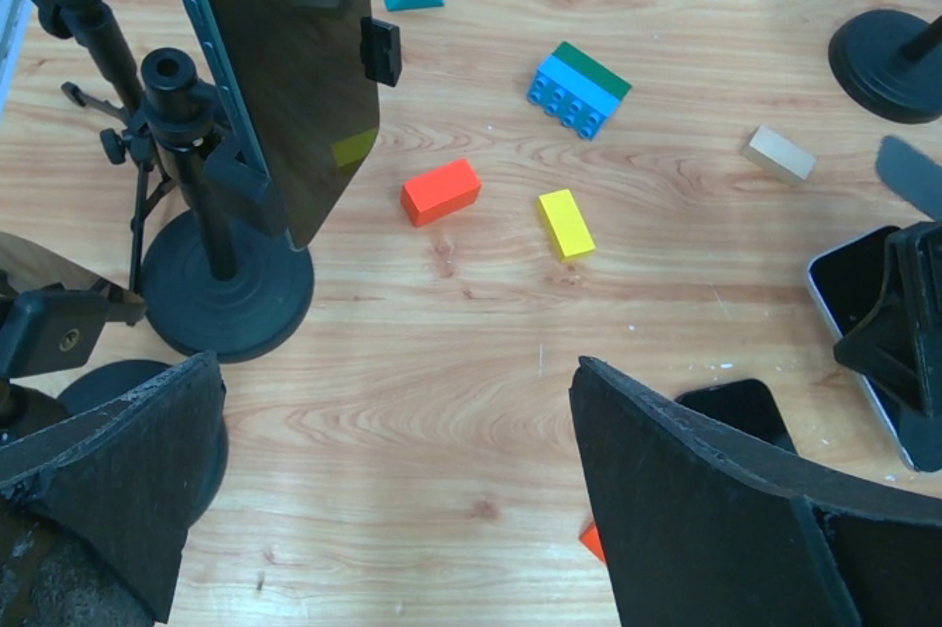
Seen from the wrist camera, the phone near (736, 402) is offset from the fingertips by 0.22 m to the right.
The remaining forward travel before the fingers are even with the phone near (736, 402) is 0.12 m.
